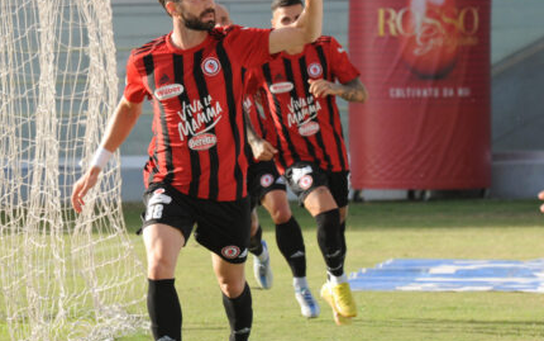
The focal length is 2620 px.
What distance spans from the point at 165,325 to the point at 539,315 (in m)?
7.26

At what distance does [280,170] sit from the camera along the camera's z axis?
1756 cm

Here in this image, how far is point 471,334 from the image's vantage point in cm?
1647

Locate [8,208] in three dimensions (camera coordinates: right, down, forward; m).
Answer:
(-1.53, 0.22, 15.20)

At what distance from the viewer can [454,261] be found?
80.7ft

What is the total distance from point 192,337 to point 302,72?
1933 millimetres

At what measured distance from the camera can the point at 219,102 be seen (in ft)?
38.2

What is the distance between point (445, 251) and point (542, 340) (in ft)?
34.6

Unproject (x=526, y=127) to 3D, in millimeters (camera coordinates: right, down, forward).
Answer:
(3856, -651, 39814)

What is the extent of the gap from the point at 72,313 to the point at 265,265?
2720 millimetres

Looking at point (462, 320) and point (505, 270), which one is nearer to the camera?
point (462, 320)

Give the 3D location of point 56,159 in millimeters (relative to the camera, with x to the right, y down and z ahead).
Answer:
(-1361, -72, 16509)

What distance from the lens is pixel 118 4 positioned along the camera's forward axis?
146ft

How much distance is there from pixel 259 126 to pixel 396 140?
19710 mm

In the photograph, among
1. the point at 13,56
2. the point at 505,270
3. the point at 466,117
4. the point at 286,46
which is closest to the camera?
the point at 286,46

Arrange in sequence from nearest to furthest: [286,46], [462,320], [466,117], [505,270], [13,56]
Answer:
1. [286,46]
2. [13,56]
3. [462,320]
4. [505,270]
5. [466,117]

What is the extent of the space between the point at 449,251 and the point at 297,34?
609 inches

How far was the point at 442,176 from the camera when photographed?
3723cm

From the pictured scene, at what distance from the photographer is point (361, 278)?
22.3m

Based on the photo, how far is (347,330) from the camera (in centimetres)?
1675

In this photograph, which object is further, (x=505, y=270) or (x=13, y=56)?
(x=505, y=270)

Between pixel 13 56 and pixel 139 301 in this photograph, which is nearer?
pixel 13 56

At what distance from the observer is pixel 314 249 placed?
2733 centimetres
